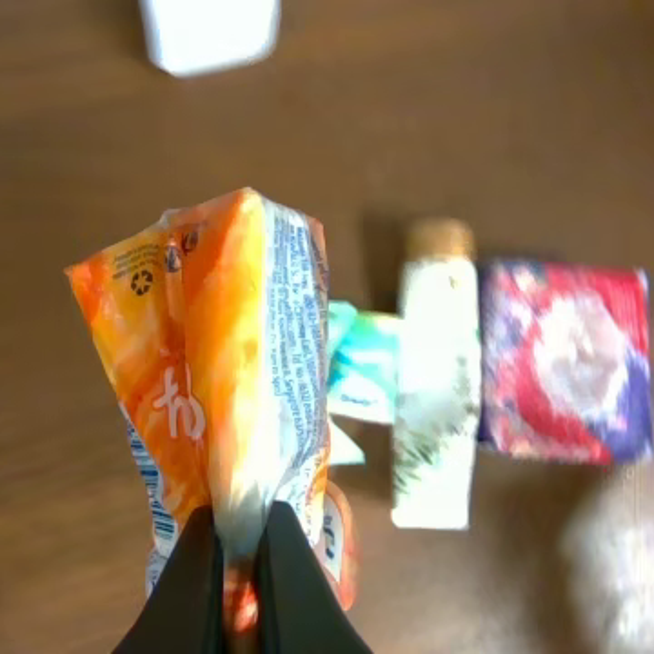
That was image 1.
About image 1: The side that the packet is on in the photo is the right.
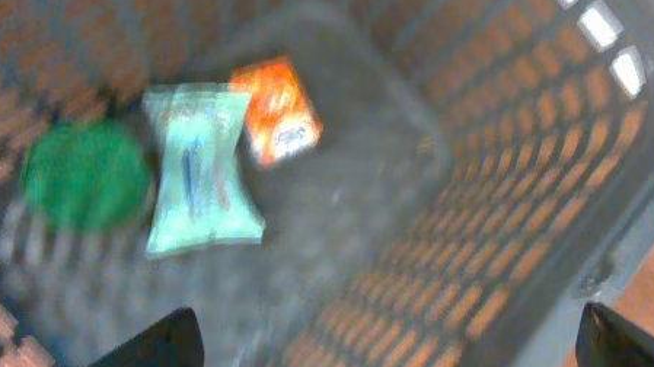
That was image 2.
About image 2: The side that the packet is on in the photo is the left.
